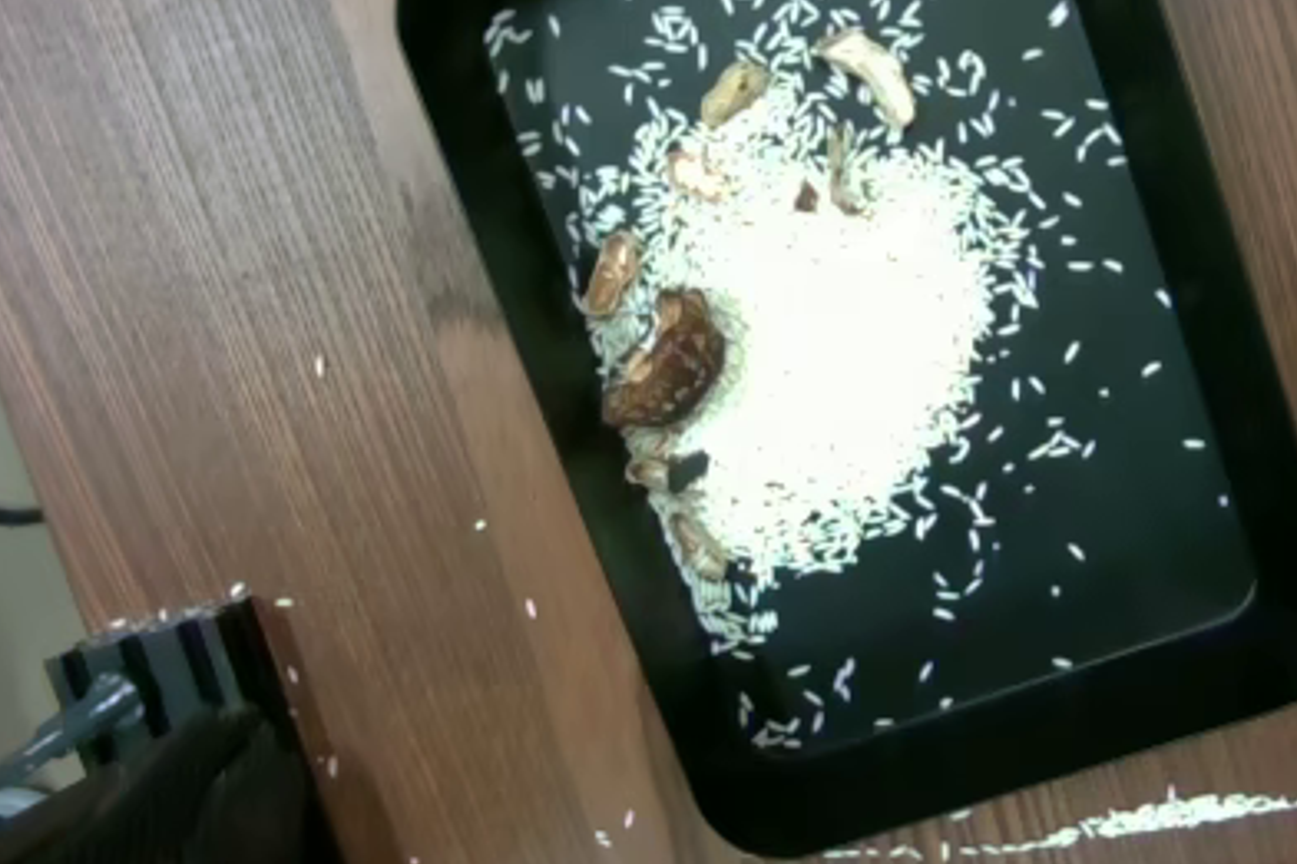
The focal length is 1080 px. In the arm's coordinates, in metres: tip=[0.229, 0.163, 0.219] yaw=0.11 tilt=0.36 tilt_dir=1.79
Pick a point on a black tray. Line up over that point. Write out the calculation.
Black tray: pixel (1192, 617)
Going straight down, the gripper lands at: (836, 417)
Offset right in the image ~ 0.109 m
Offset up in the image ~ -0.060 m
Image right, in the arm's axes = (cos(yaw), sin(yaw)) = (cos(0.11), sin(0.11)) = (0.994, 0.110)
Image up, in the arm's axes = (-sin(yaw), cos(yaw)) = (-0.110, 0.994)
Move = offset right * image right + offset up * image up = 0.109 * (0.994, 0.110) + (-0.060) * (-0.110, 0.994) = (0.115, -0.048) m
New position = tip + move = (0.229, 0.163) + (0.115, -0.048) = (0.344, 0.115) m
Distance to move = sqrt(0.115**2 + (-0.048)**2) = 0.125 m
Lined up already (within 0.02 m)? 0.125 >= 0.02, so no
